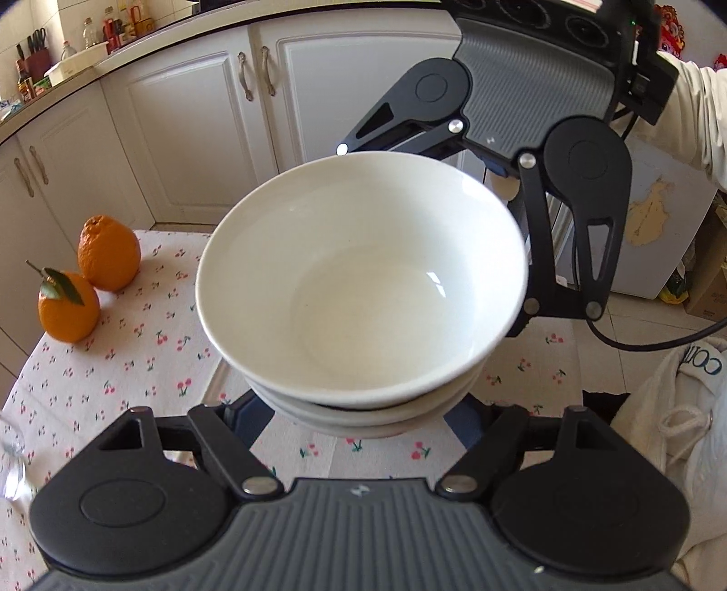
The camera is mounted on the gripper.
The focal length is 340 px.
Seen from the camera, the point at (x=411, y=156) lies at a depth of 0.133 m.
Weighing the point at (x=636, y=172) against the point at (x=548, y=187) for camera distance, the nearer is the point at (x=548, y=187).
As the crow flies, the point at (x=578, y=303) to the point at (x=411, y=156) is 0.092 m.
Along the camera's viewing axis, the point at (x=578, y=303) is 0.116 m out.
